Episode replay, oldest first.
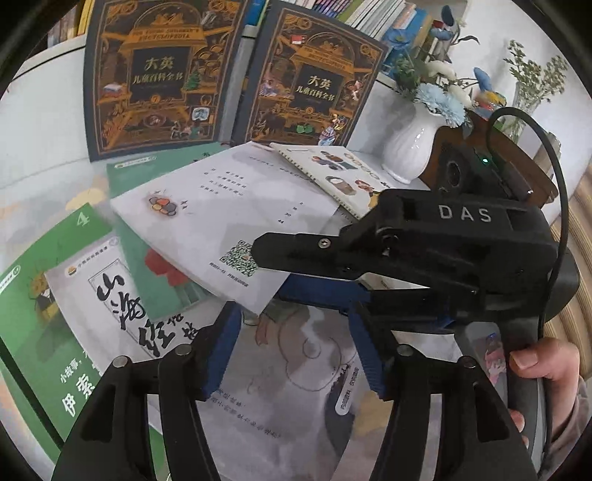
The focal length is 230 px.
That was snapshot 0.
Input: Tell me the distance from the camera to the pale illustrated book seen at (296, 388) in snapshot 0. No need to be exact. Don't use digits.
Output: eleven centimetres
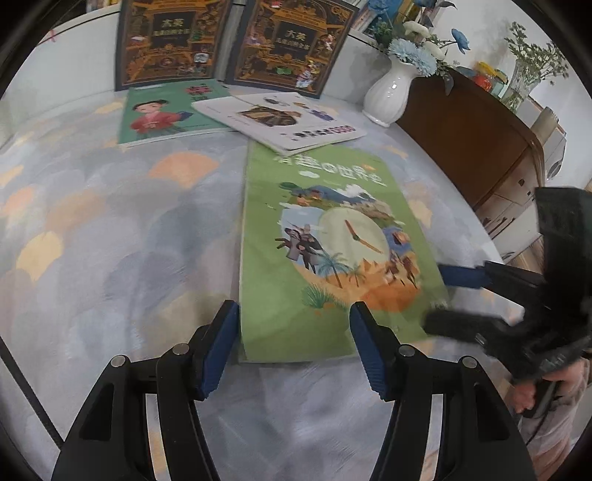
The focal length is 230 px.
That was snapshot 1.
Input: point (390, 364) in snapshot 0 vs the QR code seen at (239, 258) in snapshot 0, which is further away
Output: the QR code seen at (239, 258) in snapshot 0
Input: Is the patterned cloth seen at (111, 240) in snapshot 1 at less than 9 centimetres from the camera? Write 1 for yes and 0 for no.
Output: 0
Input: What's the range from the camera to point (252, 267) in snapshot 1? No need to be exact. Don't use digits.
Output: thirteen centimetres
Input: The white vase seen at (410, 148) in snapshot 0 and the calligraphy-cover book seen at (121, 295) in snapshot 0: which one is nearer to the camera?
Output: the calligraphy-cover book
